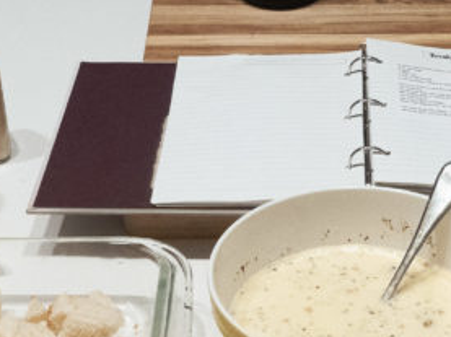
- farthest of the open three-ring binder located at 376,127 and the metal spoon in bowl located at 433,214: open three-ring binder
